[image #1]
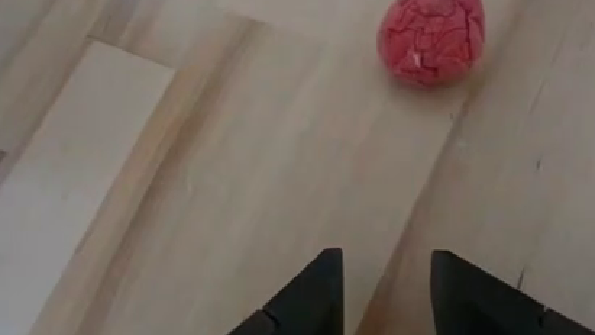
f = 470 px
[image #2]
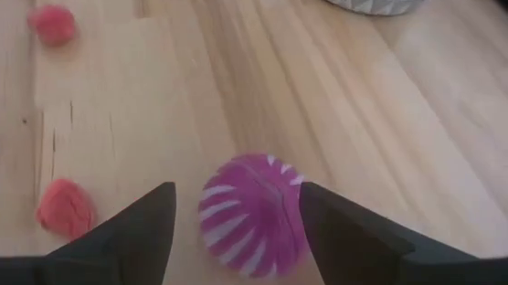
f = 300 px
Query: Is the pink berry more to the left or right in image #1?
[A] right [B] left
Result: A
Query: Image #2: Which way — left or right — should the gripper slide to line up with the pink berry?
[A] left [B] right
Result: A
